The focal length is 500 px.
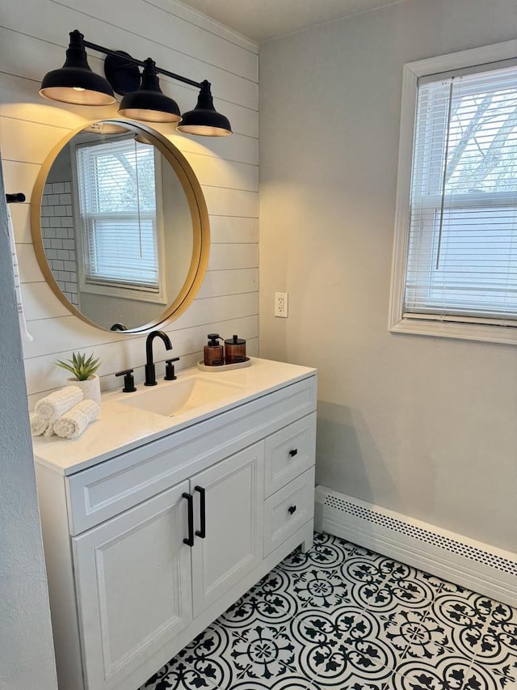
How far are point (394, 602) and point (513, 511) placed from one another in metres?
0.61

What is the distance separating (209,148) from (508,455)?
180 cm

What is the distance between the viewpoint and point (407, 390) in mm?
2223

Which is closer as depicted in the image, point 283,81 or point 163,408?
point 163,408

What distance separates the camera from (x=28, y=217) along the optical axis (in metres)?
1.58

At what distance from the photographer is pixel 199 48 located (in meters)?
2.10

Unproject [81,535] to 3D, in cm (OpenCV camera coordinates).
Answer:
(-47, 50, 132)

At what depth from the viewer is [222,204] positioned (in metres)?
2.30

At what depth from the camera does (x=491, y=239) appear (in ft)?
6.36

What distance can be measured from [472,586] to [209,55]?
2.52 meters

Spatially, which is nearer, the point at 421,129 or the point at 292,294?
the point at 421,129

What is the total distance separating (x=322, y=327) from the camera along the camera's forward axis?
2.43 metres

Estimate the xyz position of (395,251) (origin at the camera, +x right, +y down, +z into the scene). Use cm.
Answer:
(59, -40, 215)

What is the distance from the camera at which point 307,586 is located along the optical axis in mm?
2137

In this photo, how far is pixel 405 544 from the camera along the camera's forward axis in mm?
2273

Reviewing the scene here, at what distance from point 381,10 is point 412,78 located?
1.03 feet

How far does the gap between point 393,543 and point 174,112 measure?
6.66ft

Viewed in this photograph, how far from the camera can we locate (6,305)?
0.87 m

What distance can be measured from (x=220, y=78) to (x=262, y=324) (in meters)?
1.17

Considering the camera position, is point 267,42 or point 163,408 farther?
point 267,42

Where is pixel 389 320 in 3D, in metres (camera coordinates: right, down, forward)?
(0.58, -0.11, 2.21)
